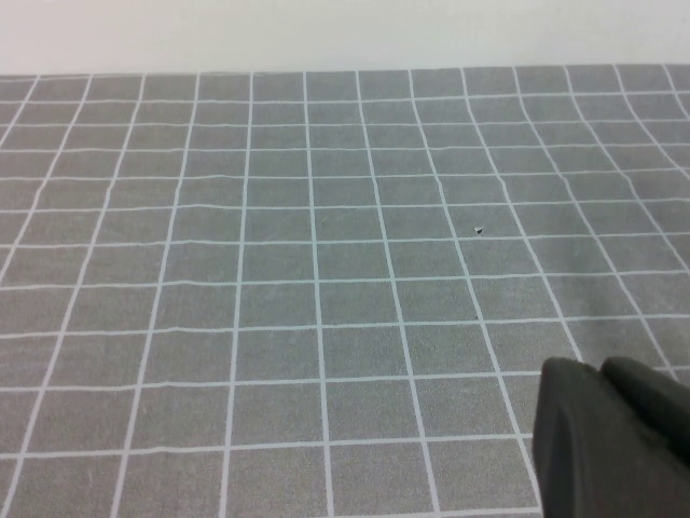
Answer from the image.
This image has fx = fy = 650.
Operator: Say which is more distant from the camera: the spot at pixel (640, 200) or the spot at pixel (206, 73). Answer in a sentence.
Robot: The spot at pixel (206, 73) lies farther out.
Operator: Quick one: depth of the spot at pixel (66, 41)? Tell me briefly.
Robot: Estimated at 55.0 centimeters.
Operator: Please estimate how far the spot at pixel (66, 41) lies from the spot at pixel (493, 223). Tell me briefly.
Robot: 38.2 centimeters
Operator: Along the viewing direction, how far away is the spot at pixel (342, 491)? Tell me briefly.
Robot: Close to 31.1 centimeters.
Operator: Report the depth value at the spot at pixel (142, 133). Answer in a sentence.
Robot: I'd say 51.6 centimeters.
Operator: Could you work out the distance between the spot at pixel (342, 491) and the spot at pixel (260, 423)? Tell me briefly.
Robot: Somewhere around 5.4 centimeters.
